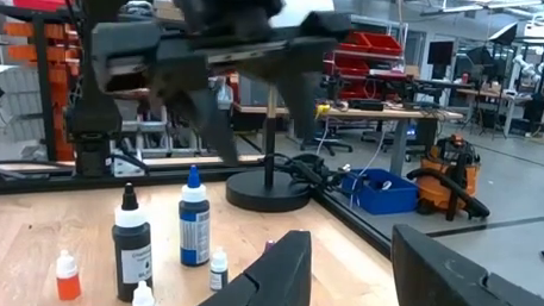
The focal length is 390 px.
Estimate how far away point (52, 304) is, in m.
0.374
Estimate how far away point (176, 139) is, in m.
2.472
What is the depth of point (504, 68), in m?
5.149
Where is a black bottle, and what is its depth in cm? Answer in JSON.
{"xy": [131, 235], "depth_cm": 37.3}
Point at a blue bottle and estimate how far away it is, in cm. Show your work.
Pixel: (195, 205)
Edge pixels: (194, 166), (194, 266)
Apparent span = 266 - 166 = 100 px
Actual span ≈ 12.1 cm
Distance from the camera = focal length · actual span / apparent span = 390 · 12.1 / 100 = 47.2 cm
